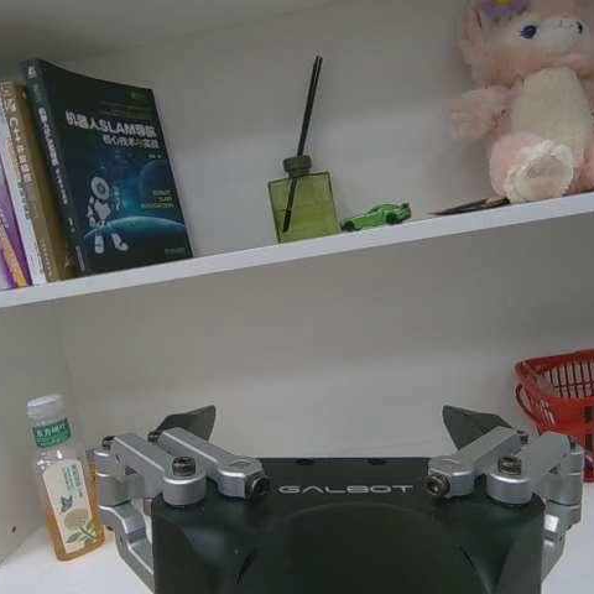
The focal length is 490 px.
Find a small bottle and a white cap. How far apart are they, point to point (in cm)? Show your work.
Small bottle: pixel (62, 473), depth ≈ 59.8 cm
White cap: pixel (46, 407), depth ≈ 60.0 cm
Gap across the image ≈ 8.3 cm
Depth gap = 60.0 − 59.8 = 0.2 cm
Distance = √(gap across the image² + depth gap²) = √(8.3² + 0.2²) = 8.3 cm
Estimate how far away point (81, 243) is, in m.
0.582
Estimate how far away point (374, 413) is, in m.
0.773
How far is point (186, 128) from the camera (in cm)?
73.4
